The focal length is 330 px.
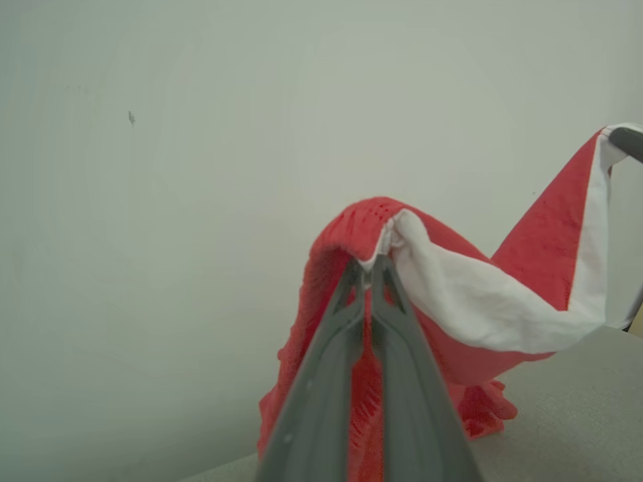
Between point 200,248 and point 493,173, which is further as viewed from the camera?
point 493,173

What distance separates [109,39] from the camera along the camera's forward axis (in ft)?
0.760

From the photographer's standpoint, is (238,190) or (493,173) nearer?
(238,190)

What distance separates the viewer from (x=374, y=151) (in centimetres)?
34.2

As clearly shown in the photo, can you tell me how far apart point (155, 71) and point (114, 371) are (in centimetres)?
25.5

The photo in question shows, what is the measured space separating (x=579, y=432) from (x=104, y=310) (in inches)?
17.81

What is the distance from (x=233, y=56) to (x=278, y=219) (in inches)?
5.60

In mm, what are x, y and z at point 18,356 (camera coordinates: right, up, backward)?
(-237, -91, -277)

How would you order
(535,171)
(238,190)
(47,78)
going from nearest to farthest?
(47,78), (238,190), (535,171)

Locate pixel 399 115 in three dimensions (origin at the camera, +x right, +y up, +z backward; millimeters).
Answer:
(84, 135, -339)

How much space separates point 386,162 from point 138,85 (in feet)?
0.757

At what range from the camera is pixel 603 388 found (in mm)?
356

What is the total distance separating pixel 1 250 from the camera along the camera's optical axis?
250 mm

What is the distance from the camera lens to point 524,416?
12.40 inches

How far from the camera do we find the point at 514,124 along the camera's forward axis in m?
0.413

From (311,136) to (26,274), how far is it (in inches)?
9.70

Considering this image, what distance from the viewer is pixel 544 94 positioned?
419 mm

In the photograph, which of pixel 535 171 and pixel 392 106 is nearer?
pixel 392 106

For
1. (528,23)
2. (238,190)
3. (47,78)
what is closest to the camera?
(47,78)

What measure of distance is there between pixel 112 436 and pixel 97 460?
1.14 inches

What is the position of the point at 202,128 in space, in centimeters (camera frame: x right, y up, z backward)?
(-9.5, 9.0, -27.3)

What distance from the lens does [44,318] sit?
0.904 feet

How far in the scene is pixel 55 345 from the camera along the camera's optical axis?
0.934 feet
